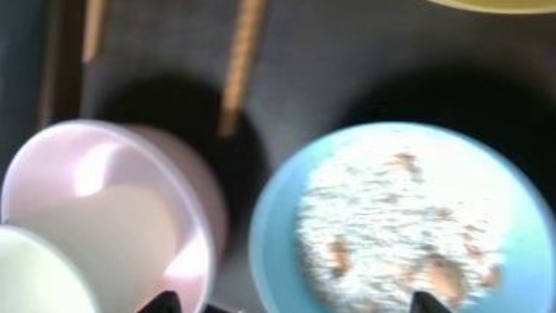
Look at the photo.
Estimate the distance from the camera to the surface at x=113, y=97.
26.5 centimetres
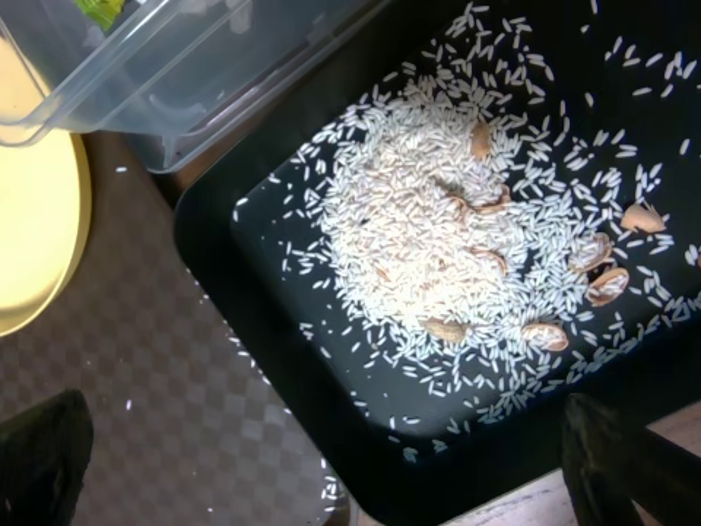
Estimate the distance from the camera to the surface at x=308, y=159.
23.5 centimetres
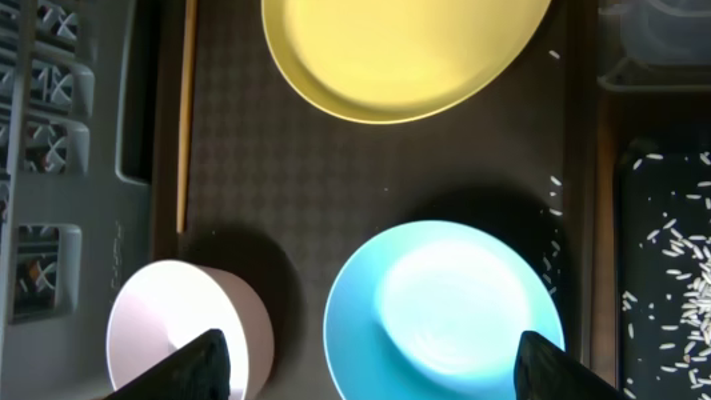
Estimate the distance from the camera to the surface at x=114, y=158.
32.1 centimetres
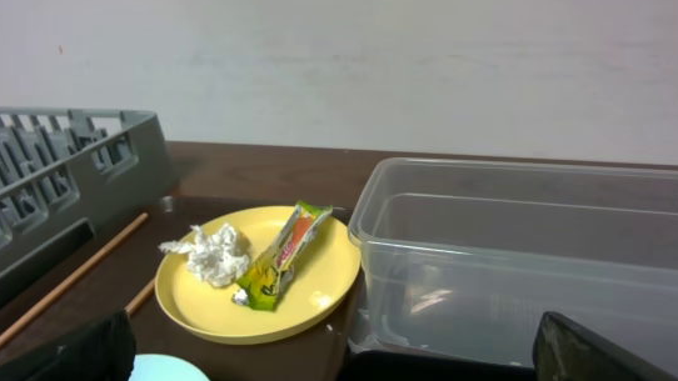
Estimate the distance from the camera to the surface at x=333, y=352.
29.9 centimetres
